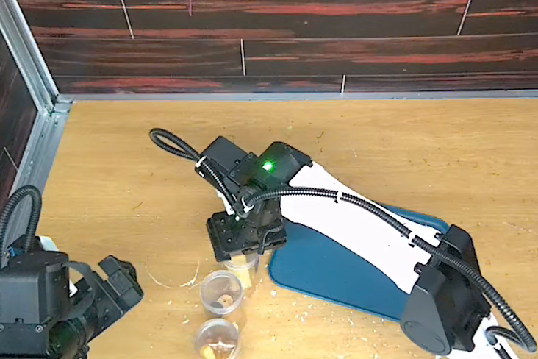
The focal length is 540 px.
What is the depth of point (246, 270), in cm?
88.7
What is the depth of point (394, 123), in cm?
117.6
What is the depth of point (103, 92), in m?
1.264
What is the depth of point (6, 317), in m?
0.505
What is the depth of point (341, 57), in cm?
116.3
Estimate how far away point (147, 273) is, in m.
0.955
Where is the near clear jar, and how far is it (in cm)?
(218, 342), 79.1 cm
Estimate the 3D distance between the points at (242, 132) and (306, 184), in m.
0.548
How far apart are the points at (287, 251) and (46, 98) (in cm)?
67.5
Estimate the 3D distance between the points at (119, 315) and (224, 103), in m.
0.658
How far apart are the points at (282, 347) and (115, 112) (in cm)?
64.7
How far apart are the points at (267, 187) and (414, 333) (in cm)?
23.2
